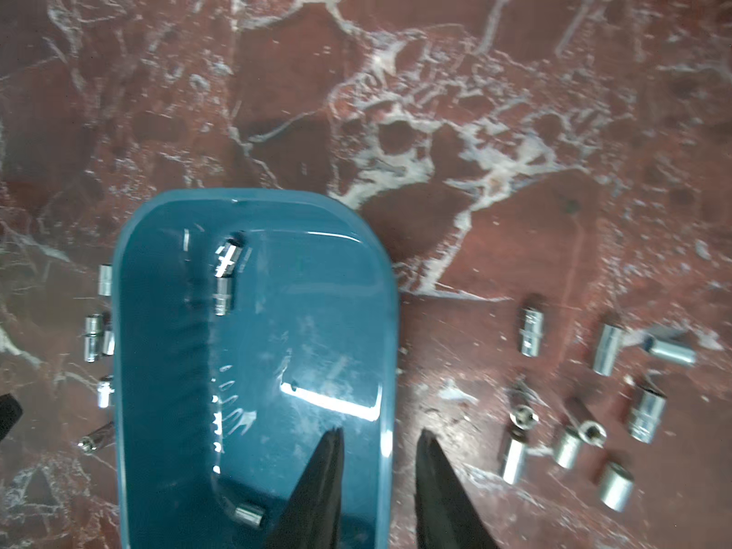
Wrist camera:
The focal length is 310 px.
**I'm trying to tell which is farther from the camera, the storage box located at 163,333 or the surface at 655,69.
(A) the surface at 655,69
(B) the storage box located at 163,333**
(B) the storage box located at 163,333

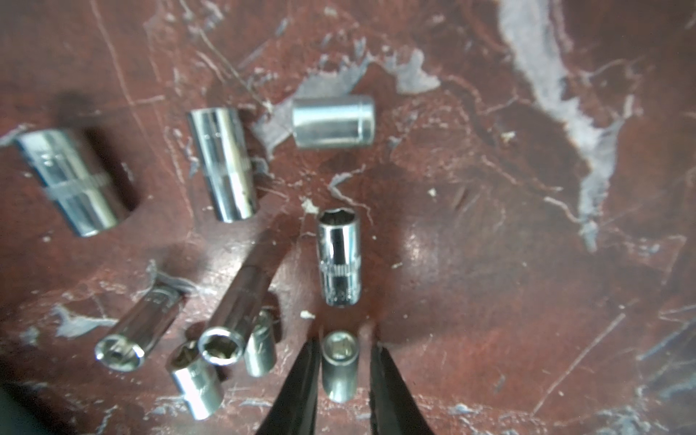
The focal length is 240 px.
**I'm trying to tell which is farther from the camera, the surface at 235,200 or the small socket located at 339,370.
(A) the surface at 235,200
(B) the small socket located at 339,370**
(B) the small socket located at 339,370

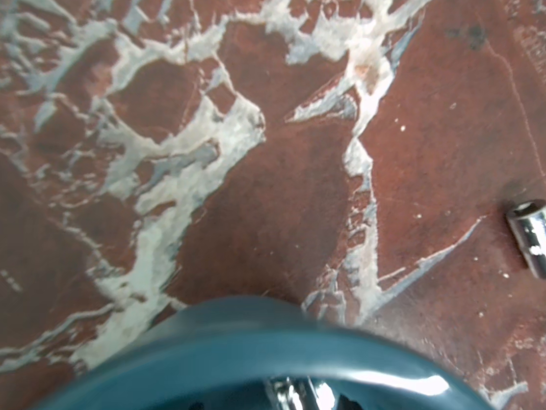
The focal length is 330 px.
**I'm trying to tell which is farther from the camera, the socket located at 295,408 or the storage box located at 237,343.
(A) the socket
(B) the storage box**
(A) the socket

